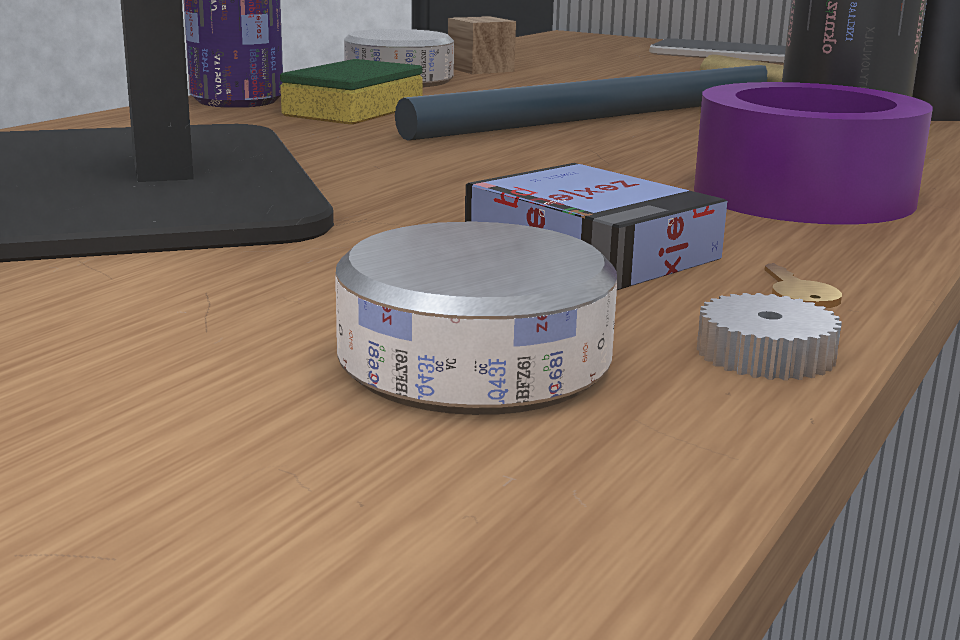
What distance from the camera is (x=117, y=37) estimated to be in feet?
12.591

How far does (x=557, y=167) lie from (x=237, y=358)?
201mm

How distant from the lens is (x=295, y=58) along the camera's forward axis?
384.8cm

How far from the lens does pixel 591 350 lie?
0.330 metres

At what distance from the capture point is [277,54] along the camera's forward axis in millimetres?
775

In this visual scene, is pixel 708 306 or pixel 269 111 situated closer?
pixel 708 306

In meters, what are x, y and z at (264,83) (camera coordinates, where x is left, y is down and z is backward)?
(0.144, -0.158, -0.769)

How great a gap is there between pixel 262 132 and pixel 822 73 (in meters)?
0.317

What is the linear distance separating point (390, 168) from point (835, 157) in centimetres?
22.8

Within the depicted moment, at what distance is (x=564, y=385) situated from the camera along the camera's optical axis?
12.81 inches

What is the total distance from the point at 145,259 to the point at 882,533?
40.14 inches

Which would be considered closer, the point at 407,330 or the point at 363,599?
the point at 363,599

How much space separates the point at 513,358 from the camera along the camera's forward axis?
0.315 metres

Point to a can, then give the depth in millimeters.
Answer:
(406, 51), 853 millimeters

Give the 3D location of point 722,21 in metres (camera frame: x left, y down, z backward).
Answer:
(-0.250, -0.308, -1.186)

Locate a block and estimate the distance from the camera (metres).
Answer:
[483, 44], 0.937 metres

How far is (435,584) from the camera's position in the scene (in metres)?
0.244

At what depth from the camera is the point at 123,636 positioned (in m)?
0.224

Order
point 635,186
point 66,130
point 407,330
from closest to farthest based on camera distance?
point 407,330, point 635,186, point 66,130
